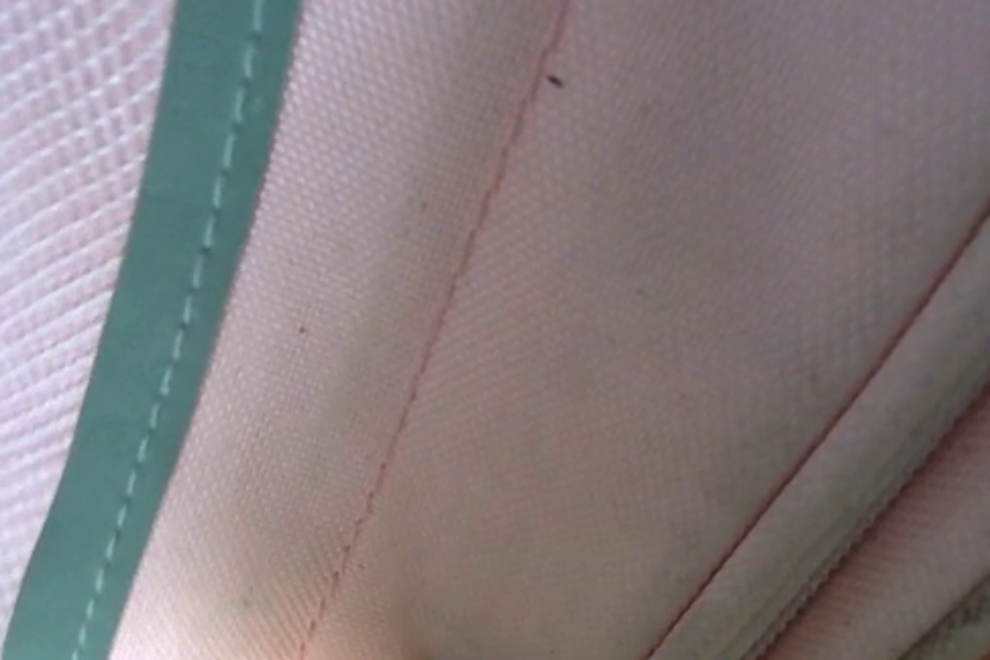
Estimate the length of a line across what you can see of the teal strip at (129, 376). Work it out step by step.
Actual size: about 1.5 cm
Endpoints: (92, 367), (198, 395)
Size in the image = sqrt((198 - 92)^2 + (395 - 367)^2) = 110 px
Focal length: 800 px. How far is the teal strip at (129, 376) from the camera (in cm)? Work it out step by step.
Depth = focal length * actual size / size in the image = 800 * 1.5 / 110 = 10.9 cm
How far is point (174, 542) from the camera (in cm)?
11.4
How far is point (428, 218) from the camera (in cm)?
8.7
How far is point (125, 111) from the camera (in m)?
0.095
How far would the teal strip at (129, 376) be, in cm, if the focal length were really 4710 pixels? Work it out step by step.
Depth = focal length * actual size / size in the image = 4710 * 1.5 / 110 = 64.2 cm
